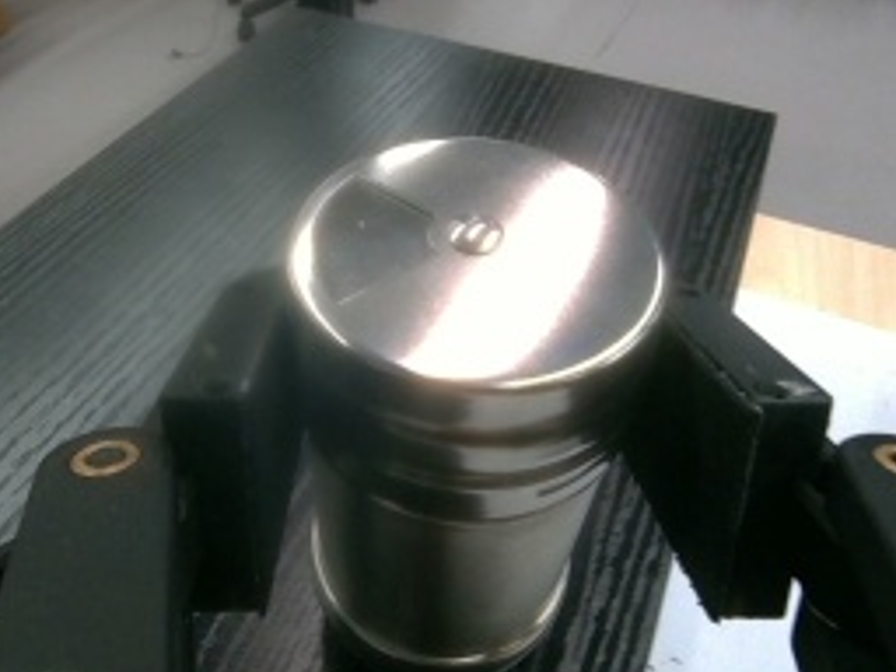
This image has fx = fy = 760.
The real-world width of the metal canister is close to 3.0 centimeters.
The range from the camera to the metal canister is 6.9 centimeters.
